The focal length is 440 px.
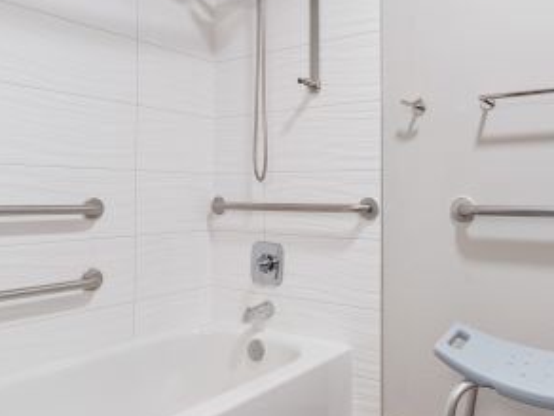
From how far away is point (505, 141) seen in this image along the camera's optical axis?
107 cm

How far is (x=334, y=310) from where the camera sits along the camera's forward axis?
4.59 ft

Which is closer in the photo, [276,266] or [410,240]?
[410,240]

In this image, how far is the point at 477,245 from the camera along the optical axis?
1.12 m

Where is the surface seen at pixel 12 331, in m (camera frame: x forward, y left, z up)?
(1.29, 0.66, -0.32)

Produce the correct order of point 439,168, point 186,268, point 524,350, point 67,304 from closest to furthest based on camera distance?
point 524,350, point 439,168, point 67,304, point 186,268

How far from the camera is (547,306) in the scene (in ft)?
3.29

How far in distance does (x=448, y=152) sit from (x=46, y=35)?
115 cm

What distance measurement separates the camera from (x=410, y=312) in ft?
4.07

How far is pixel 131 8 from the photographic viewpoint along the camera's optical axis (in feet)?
4.92

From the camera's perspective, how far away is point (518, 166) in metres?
1.05

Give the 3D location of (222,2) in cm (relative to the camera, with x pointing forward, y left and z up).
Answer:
(171, 18, 78)

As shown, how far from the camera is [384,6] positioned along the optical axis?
4.22 feet

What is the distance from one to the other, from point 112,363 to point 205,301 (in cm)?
40

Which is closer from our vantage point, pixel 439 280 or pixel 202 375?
pixel 439 280

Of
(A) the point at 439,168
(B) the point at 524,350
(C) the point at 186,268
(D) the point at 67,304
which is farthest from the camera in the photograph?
(C) the point at 186,268

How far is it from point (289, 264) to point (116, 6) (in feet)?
3.21

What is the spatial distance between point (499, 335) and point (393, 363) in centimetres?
33

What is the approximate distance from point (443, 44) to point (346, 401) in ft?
3.59

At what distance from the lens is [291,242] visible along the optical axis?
1507 millimetres

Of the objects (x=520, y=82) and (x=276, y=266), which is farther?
(x=276, y=266)

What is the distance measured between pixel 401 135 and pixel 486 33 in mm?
358

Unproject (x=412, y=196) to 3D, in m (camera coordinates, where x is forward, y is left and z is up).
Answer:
(1.23, -0.40, 0.03)
